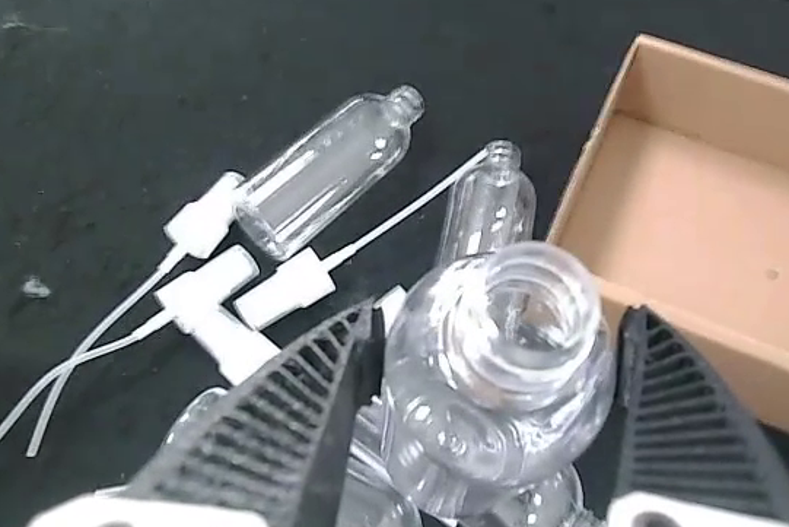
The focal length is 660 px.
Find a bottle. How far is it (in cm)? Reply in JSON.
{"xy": [321, 174], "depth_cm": 31.2}
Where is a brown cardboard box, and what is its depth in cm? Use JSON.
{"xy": [734, 203], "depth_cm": 33.5}
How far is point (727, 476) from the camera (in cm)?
8.7
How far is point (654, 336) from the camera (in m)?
0.119
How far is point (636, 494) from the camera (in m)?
0.085
